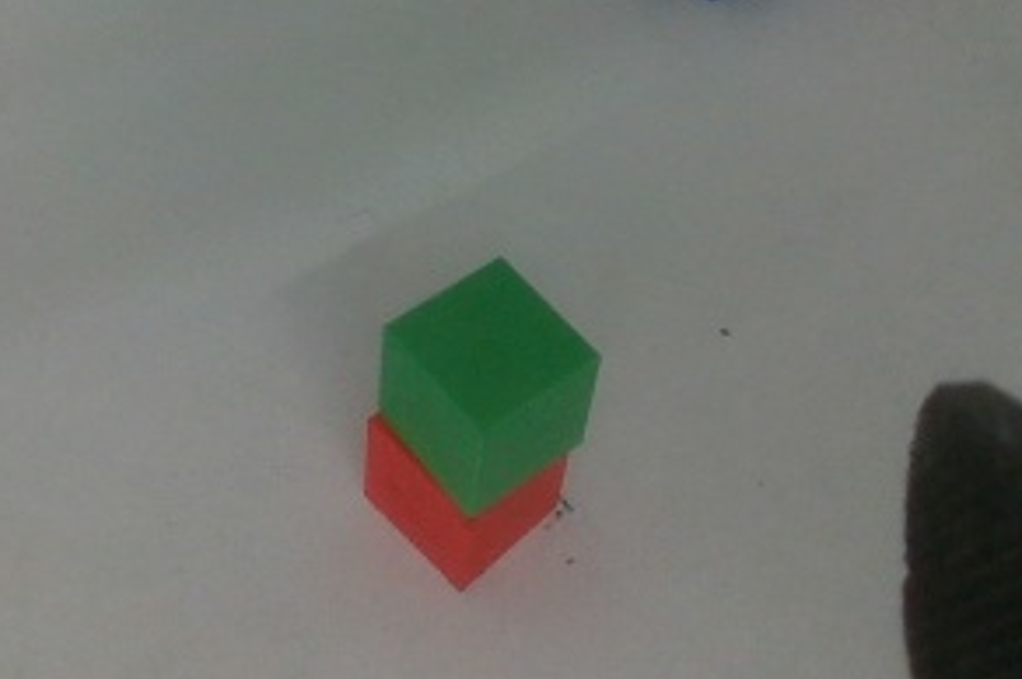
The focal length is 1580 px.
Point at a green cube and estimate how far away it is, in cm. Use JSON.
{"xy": [488, 358], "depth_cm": 49.2}
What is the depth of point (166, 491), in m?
0.574
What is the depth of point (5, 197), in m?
0.670
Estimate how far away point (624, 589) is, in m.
0.546
